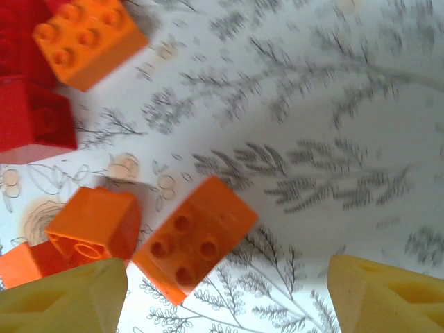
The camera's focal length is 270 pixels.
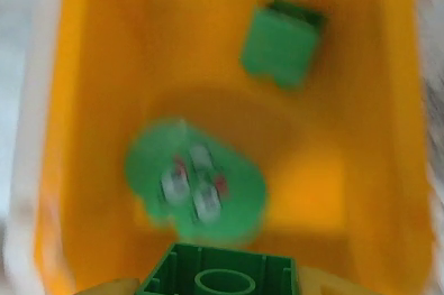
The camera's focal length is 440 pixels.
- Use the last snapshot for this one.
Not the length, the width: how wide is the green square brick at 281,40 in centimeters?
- about 3.1 cm
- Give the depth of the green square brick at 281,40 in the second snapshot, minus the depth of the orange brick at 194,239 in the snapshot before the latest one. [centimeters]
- 7.0 cm
